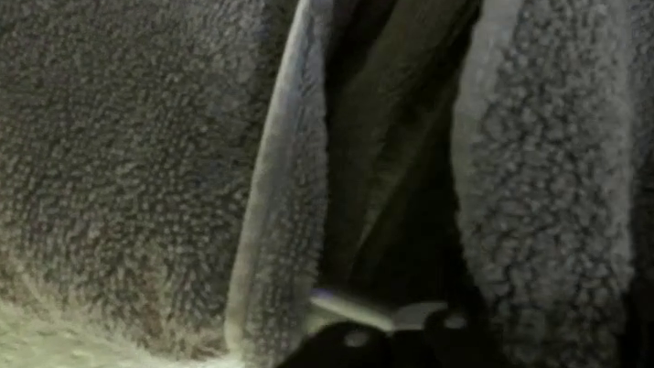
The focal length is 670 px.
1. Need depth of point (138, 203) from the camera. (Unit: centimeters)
The depth of point (138, 203) is 19.6 cm.
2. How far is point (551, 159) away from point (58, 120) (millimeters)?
A straight line from point (551, 159) to point (58, 120) would be 144 mm long.
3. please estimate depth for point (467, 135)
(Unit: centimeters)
The estimated depth of point (467, 135) from the camera is 14.2 cm.
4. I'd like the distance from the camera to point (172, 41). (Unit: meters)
Measured from the camera, point (172, 41) is 0.213 m away.
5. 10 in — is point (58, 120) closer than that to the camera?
yes
